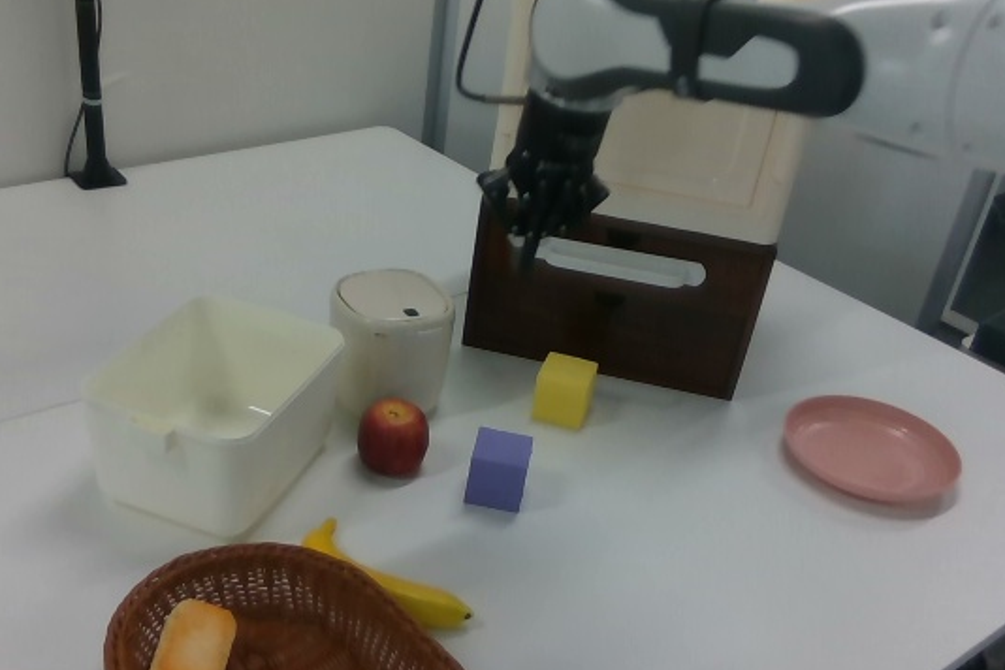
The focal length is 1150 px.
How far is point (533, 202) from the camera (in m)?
1.024
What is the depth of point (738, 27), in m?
0.704
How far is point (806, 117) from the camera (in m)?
0.706
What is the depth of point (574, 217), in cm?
105.6
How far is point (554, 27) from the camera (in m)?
0.792
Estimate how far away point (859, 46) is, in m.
0.664
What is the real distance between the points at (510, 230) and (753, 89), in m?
0.358
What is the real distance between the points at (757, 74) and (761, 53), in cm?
1.2
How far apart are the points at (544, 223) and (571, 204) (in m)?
0.038
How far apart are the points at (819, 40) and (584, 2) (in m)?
0.169
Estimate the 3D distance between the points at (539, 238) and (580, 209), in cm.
4.5
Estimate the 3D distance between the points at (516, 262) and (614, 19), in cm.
34.2
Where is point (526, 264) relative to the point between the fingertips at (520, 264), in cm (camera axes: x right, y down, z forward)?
0.4, 0.1, -1.0
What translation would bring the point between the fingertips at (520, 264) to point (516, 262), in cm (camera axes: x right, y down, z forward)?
-0.5, 0.0, -1.2
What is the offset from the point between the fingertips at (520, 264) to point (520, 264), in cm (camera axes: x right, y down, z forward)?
-0.1, 0.2, -1.4
